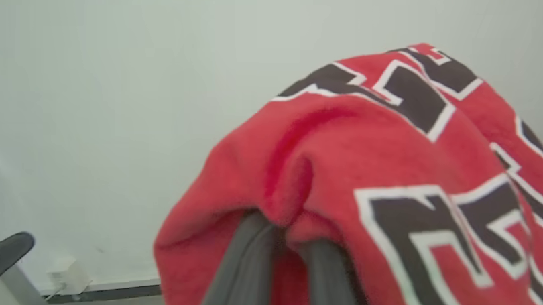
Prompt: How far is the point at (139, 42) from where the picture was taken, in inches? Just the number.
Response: 23.7

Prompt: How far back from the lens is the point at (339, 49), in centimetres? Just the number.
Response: 52.7

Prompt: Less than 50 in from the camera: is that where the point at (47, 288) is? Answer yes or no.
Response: Yes

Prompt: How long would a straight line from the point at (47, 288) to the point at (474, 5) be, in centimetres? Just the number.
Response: 121.8

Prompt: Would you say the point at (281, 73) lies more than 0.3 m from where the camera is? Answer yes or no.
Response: Yes

